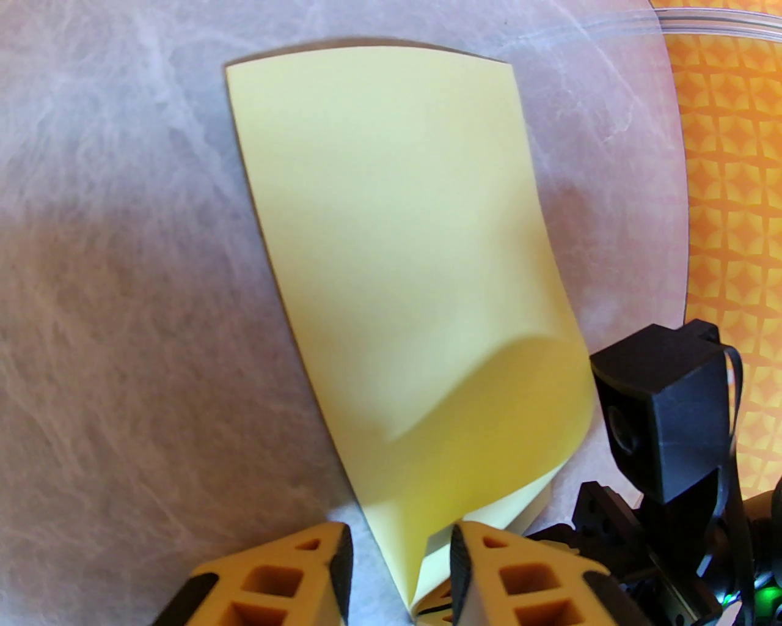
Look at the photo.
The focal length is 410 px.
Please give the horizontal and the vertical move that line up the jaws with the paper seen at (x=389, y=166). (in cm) 0.7 centimeters to the right and 7.5 centimeters up
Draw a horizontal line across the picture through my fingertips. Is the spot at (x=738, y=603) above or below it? below
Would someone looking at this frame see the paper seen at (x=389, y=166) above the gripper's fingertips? yes
